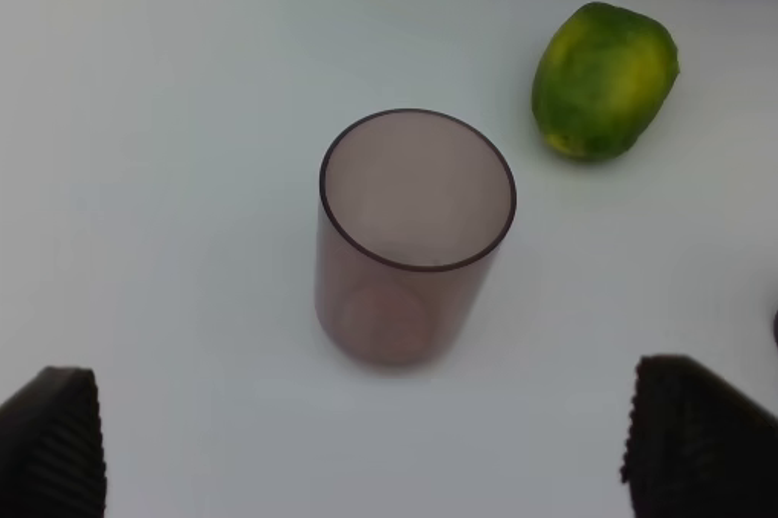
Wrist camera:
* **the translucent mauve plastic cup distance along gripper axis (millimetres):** 242
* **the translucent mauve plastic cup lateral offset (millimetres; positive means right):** 28
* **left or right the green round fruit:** right
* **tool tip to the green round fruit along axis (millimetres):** 306
